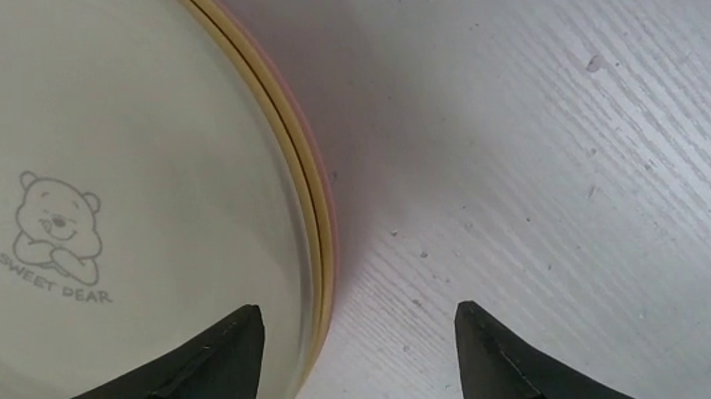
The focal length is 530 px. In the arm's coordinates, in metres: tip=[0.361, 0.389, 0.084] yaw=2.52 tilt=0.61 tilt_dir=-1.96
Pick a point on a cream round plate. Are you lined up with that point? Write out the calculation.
Cream round plate: at (127, 207)
Going straight down, the gripper lands at: (386, 257)
Offset right in the picture ≈ -0.086 m
Offset up in the picture ≈ 0.023 m
Picture right, in the arm's axes = (cos(yaw), sin(yaw)) = (cos(2.52), sin(2.52)) = (-0.813, 0.582)
Picture up, in the arm's axes = (-sin(yaw), cos(yaw)) = (-0.582, -0.813)
Move = offset right · picture right + offset up · picture up = -0.086 · (-0.813, 0.582) + 0.023 · (-0.582, -0.813) = (0.057, -0.069) m
New position = tip + move = (0.361, 0.389) + (0.057, -0.069) = (0.418, 0.320) m
Distance to move = √(0.057² + (-0.069)²) = 0.089 m
Lined up (within 0.02 m)? 0.089 ≥ 0.02, so no
